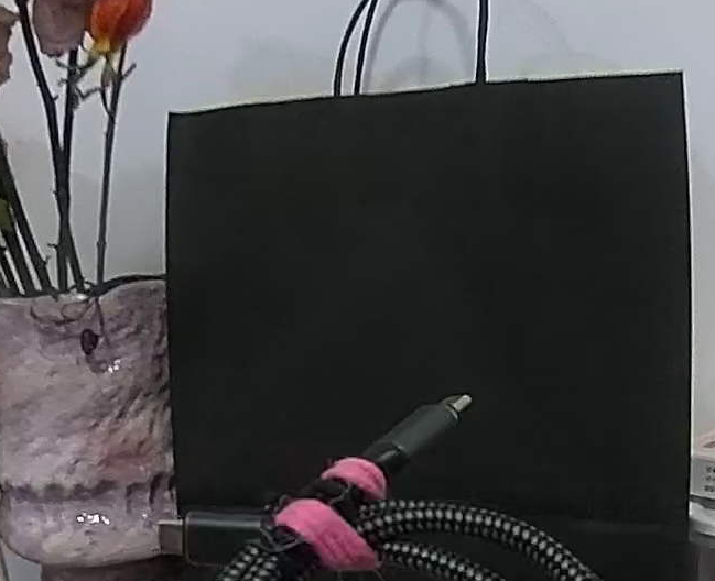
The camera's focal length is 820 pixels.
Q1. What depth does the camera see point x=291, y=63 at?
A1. About 498 millimeters.

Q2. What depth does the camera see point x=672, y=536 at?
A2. About 339 millimeters.

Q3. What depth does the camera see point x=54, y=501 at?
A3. About 407 millimeters.

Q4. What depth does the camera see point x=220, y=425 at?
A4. About 403 millimeters.

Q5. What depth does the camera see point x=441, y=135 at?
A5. About 369 millimeters.

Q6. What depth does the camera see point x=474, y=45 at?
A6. About 471 millimeters.

